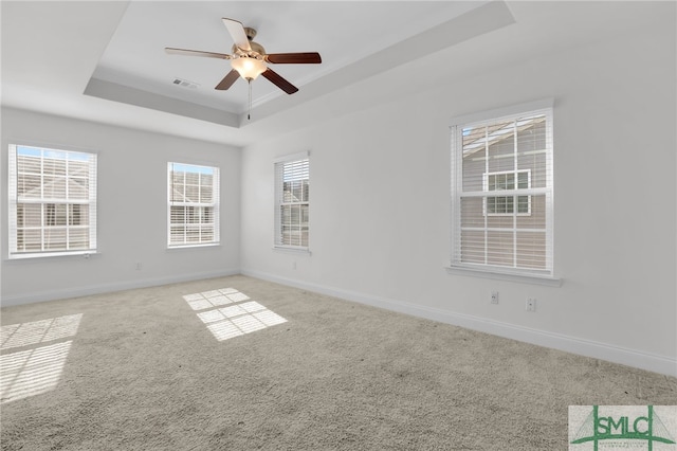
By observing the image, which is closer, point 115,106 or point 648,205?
point 648,205

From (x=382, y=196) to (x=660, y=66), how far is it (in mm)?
2602

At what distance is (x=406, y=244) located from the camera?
3871 mm

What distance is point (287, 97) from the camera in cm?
425

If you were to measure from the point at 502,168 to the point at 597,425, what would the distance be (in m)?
2.12

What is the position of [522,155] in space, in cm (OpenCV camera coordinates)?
(169, -65, 306)

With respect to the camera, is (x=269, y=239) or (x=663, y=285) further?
(x=269, y=239)

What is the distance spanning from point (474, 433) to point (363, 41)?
3238 mm

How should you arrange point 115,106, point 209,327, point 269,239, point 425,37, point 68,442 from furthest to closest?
point 269,239
point 115,106
point 209,327
point 425,37
point 68,442

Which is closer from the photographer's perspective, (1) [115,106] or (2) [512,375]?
(2) [512,375]

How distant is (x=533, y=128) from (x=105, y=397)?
3.87 meters

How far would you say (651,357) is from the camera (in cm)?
245

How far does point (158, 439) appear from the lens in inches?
65.5

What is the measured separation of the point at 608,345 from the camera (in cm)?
262

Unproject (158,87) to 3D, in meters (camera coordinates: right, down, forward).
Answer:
(-2.32, -1.78, 4.27)

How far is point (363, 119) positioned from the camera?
4.29 m

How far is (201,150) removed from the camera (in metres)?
5.95

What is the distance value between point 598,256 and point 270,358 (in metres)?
2.75

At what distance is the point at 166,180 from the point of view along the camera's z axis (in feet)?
18.1

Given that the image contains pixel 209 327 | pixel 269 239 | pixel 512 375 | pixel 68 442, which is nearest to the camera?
pixel 68 442

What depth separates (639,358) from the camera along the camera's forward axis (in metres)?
2.49

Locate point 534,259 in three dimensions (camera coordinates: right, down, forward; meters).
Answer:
(1.78, 0.31, 3.01)

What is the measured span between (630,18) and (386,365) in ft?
10.00
